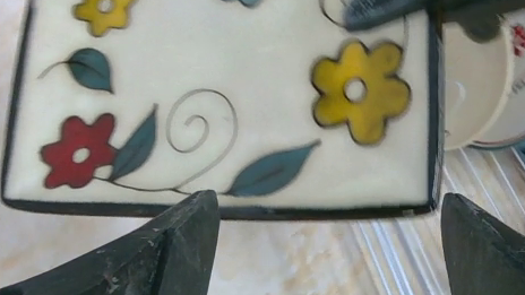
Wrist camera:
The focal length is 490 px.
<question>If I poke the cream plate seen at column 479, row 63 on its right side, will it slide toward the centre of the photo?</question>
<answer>yes</answer>
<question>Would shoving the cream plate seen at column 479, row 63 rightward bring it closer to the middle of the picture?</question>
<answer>no</answer>
